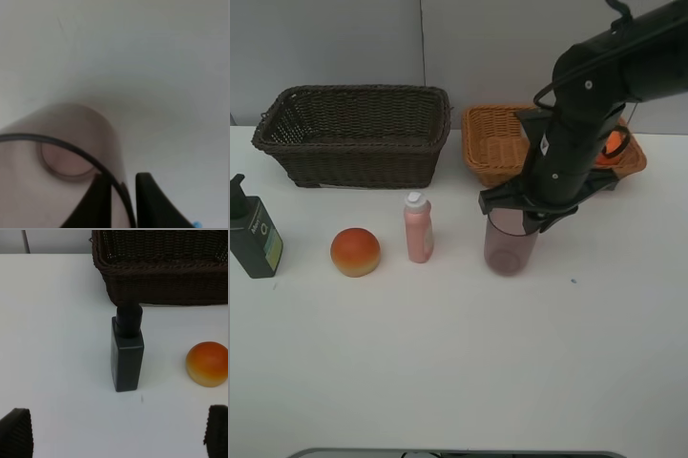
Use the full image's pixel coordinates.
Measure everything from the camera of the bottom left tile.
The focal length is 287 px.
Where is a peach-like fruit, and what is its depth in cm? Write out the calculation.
Pixel: (210, 364)
Edges: (192, 347), (225, 380)
Size in pixels = √((225 − 192)² + (380 − 347)²) = 47 px
Physical size ≈ 6.6 cm
Distance = focal length × physical size / size in pixels = 287 × 6.6 / 47 = 40.3 cm
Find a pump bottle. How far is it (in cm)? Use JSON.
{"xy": [127, 358], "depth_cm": 35.9}
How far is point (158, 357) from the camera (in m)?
0.484
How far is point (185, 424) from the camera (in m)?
0.406
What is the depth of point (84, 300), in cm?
57.7
